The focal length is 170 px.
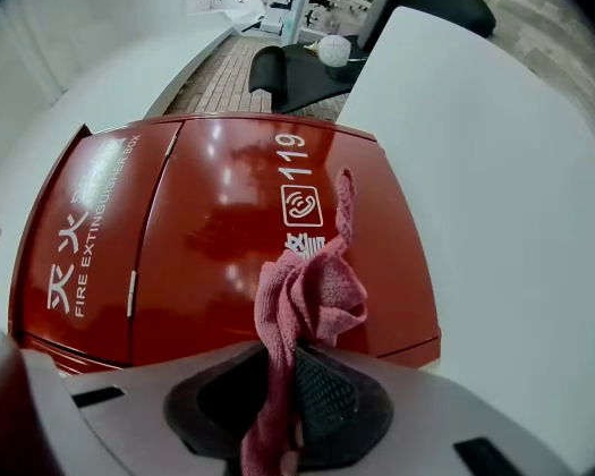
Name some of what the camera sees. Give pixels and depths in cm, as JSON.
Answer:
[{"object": "cloth", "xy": [303, 287], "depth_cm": 9.5}, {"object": "box", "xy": [207, 229], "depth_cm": 13.0}]

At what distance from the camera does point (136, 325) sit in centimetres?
8.6

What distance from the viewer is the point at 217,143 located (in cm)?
17.2

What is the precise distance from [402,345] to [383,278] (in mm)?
66

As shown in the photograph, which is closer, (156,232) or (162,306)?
(162,306)

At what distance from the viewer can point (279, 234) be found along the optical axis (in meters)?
0.14

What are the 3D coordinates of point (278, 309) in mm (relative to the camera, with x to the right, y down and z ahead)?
(-11, 41, 92)

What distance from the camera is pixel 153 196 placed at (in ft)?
0.43

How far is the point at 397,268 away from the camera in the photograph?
0.16 m

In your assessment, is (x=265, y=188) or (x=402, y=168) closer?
(x=265, y=188)

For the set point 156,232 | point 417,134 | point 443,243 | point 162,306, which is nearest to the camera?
point 162,306

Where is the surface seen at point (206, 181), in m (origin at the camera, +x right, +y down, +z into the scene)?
(-0.086, -0.055, 0.148)

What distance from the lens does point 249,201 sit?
0.491ft

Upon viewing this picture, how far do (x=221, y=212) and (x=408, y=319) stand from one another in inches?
7.90

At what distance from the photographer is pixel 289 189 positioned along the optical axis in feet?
0.54

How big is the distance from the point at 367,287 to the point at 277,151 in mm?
171

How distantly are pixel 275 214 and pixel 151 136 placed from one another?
0.650 feet

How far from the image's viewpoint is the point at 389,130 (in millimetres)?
252
